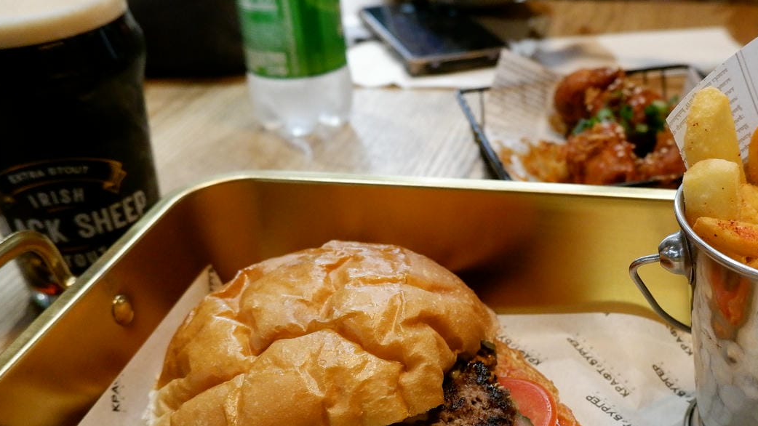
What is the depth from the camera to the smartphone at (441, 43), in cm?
68.6
